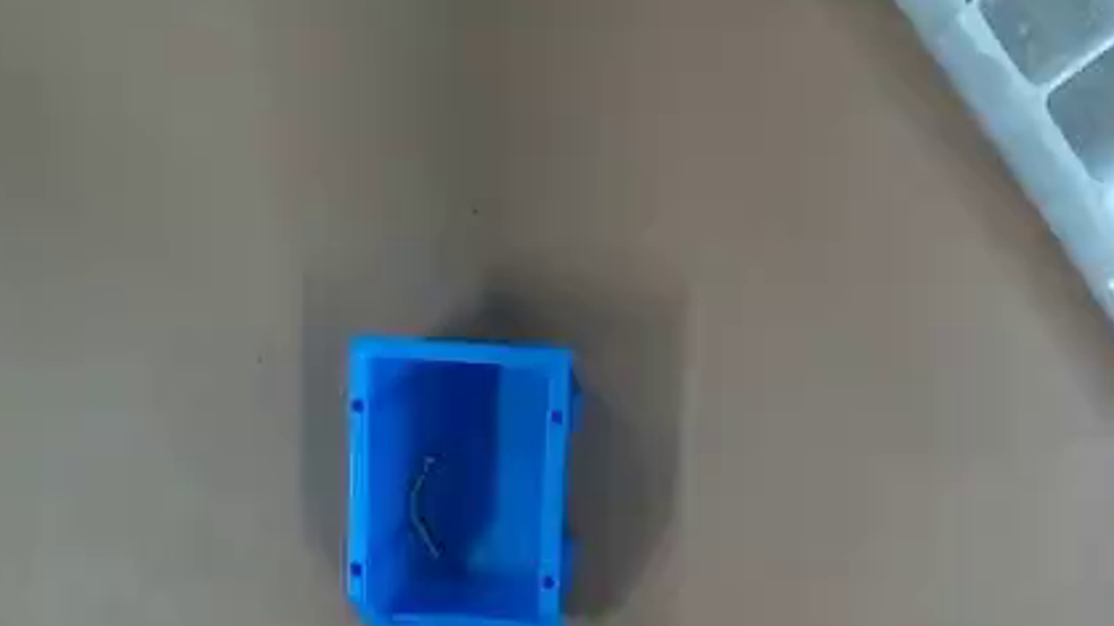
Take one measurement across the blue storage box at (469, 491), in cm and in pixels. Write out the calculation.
Real size ≈ 11.2 cm
Opposite edges: (349, 488), (564, 495)
Apparent size = √((564 − 349)² + (495 − 488)²) = 215 px
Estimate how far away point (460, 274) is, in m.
0.594
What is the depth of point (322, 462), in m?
0.613
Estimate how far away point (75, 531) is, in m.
0.623
